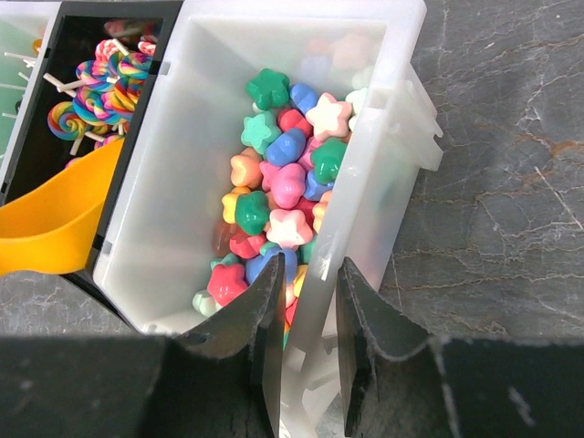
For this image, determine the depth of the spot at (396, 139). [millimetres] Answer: 153 mm.
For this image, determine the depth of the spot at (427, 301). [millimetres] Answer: 183 mm.
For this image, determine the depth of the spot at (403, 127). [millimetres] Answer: 148 mm.
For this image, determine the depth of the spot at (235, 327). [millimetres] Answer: 83 mm.
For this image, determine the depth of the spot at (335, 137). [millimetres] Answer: 195 mm.
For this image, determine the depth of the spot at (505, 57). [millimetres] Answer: 182 mm.
